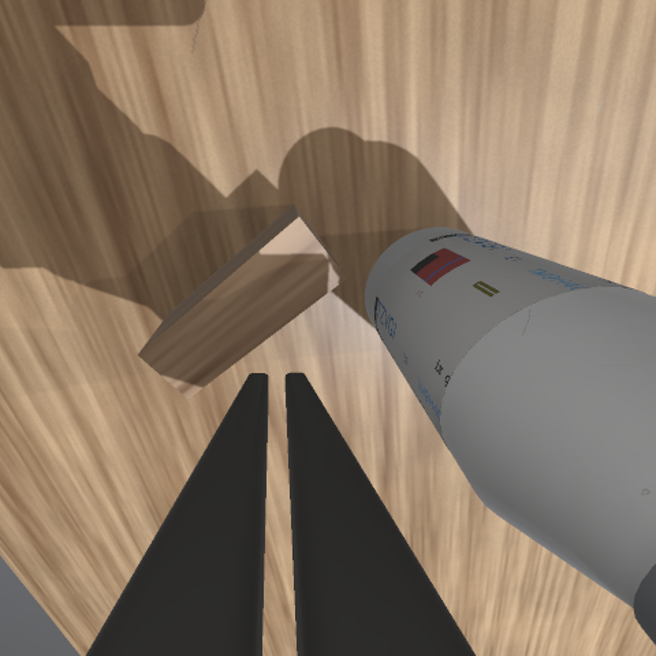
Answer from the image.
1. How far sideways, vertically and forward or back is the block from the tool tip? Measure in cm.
left by 0.9 cm / up by 2.9 cm / back by 0.5 cm
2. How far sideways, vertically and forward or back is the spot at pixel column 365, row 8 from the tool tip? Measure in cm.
right by 2.5 cm / up by 10.5 cm / forward by 2.5 cm
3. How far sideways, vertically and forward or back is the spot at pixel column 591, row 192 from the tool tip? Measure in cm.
right by 10.6 cm / up by 5.8 cm / forward by 2.7 cm
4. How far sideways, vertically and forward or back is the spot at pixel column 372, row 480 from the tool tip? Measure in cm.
right by 4.7 cm / down by 7.5 cm / forward by 3.2 cm
